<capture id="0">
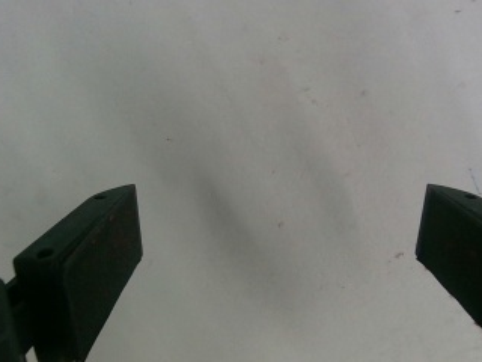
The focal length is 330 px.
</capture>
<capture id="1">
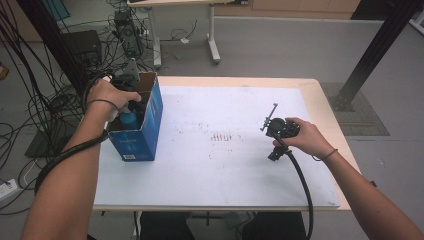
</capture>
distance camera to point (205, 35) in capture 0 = 12.8 cm
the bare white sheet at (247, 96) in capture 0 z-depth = 13.3 cm
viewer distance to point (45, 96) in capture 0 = 13.0 cm
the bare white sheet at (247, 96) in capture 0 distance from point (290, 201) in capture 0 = 4.7 cm
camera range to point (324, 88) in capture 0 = 13.3 cm
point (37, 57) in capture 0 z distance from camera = 12.7 cm
